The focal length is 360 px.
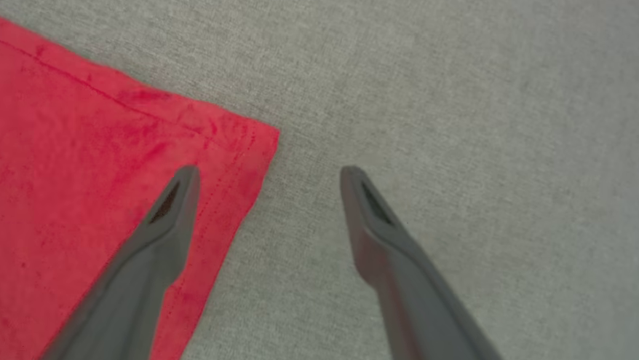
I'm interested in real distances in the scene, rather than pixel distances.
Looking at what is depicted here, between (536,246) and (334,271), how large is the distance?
11.2 centimetres

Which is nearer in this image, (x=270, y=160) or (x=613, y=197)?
(x=270, y=160)

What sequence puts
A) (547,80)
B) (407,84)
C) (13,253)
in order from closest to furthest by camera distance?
(13,253), (407,84), (547,80)

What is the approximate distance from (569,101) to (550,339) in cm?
13.0

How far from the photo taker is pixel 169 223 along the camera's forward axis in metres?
0.081

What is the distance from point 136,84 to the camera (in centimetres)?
14.1

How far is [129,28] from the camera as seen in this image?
14.3cm

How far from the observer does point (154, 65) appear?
146 mm

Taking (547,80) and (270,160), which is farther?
(547,80)

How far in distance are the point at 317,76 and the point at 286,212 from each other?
66mm

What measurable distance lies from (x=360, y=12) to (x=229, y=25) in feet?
0.213

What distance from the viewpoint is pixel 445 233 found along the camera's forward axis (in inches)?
7.48

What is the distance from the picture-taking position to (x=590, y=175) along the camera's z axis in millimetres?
217

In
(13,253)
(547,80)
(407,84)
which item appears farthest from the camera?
(547,80)

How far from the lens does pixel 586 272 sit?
0.218 m

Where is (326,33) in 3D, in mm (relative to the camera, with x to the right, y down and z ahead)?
(3, -71, 169)

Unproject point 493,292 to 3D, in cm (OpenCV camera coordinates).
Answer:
(8.8, 5.7, 20.0)

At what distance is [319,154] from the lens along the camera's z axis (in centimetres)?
16.9

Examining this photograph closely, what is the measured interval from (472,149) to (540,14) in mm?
88

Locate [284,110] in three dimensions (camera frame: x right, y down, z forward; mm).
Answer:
(-17, -33, 164)

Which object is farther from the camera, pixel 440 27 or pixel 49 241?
pixel 440 27

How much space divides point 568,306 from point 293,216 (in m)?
0.163

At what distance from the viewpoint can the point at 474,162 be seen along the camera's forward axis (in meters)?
0.193
